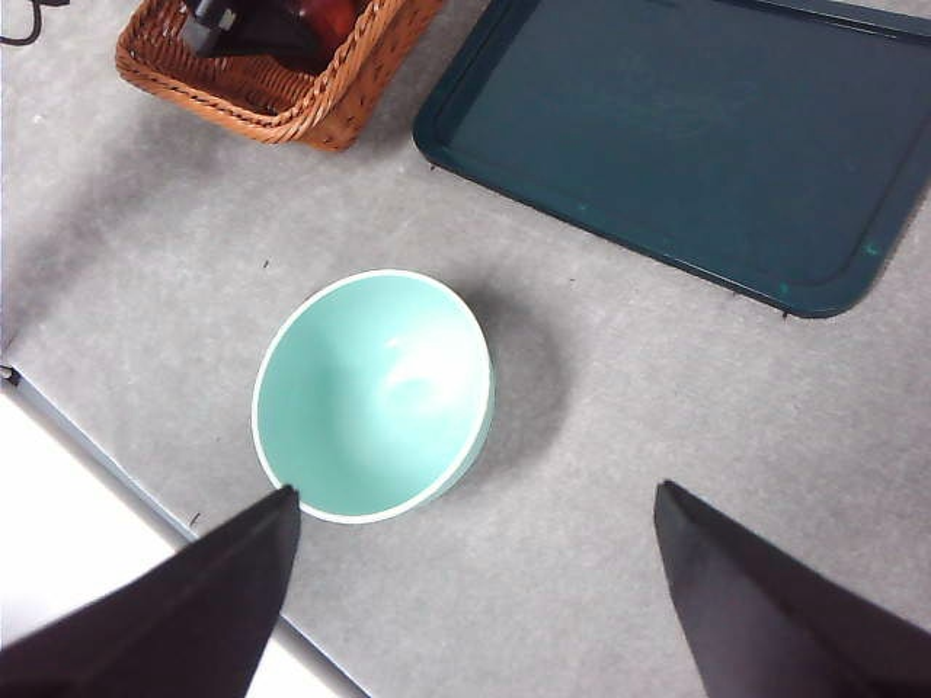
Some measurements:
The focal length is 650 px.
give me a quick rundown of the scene A grey surface holds a mint green bowl, a dark rectangular tray and a brown woven basket with some dark and reddish items in it. Two dark gripper fingers reach in from the bottom corners. A white area shows past the edge of the surface at the lower left.
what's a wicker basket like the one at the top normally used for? It's normally used for holding or carrying small items.
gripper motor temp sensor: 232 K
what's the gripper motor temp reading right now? The gripper motor temp reads 232 K.
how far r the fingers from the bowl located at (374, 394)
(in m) approximately 0.224 meters
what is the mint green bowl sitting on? The bowl is sitting on a grey, speckled surface.
